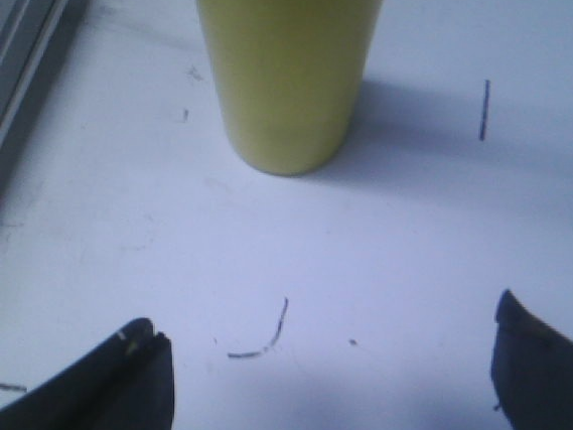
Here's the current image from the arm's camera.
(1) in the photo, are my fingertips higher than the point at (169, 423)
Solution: Yes.
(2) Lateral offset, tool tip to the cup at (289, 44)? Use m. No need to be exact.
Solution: Roughly 0.01 metres left for the cup at (289, 44).
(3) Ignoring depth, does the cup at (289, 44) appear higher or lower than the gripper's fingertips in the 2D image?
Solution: In the 2D image, the cup at (289, 44) appears higher than the gripper's fingertips.
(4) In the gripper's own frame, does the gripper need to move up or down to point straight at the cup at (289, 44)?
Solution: The gripper should go up.
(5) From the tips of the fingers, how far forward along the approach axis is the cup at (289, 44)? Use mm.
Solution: I'd say 60 millimetres.
